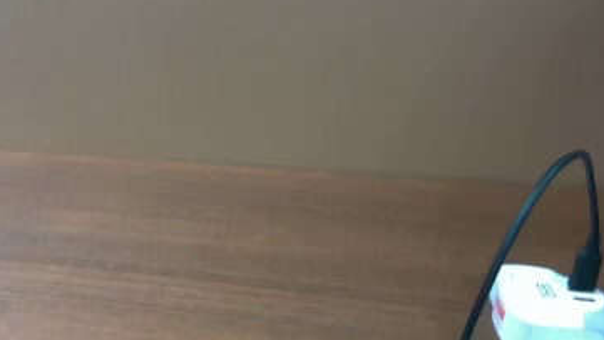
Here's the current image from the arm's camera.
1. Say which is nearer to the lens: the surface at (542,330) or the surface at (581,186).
The surface at (542,330)
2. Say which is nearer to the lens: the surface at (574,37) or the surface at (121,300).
The surface at (121,300)
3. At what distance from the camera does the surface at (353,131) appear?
About 61.2cm
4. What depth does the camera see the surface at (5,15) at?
About 58.0cm
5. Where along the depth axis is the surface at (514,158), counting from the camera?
About 61.4cm
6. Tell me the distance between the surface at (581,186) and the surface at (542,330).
About 35.1cm
